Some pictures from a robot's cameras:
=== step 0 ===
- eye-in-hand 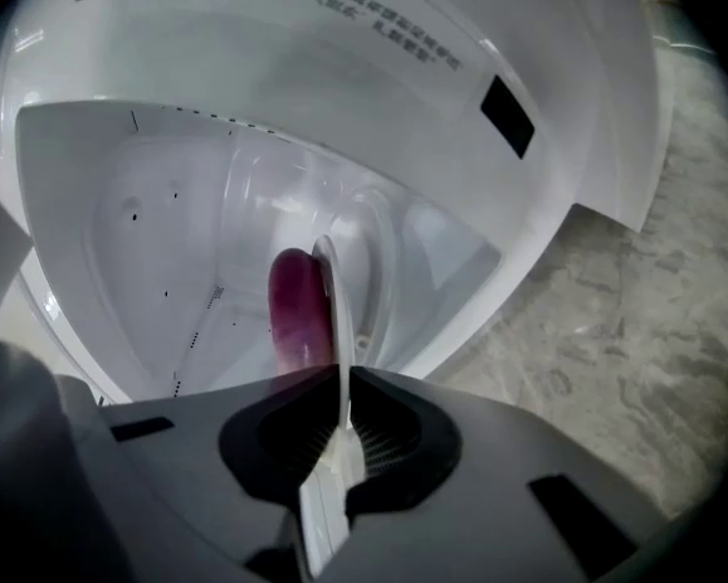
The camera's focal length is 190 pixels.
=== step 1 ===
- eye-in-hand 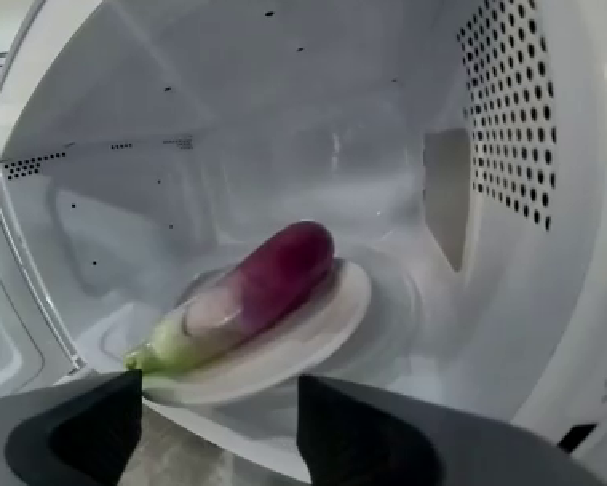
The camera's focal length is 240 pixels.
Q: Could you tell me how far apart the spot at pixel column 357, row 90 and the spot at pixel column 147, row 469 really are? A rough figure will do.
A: About 370 millimeters
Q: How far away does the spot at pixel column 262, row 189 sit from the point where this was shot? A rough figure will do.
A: About 334 millimeters
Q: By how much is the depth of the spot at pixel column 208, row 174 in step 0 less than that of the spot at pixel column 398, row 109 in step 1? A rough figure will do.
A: 87 millimeters
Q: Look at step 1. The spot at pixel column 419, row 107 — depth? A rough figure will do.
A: About 234 millimeters
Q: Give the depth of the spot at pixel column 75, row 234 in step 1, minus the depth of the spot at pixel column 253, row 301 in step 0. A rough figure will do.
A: -180 millimeters
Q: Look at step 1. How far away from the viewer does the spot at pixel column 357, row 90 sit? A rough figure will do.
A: About 247 millimeters
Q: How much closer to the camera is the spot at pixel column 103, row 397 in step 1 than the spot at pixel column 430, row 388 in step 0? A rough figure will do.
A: 37 millimeters
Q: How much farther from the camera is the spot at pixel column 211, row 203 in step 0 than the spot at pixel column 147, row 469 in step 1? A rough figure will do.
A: 111 millimeters
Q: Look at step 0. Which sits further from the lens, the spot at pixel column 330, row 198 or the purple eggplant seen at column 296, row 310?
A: The spot at pixel column 330, row 198
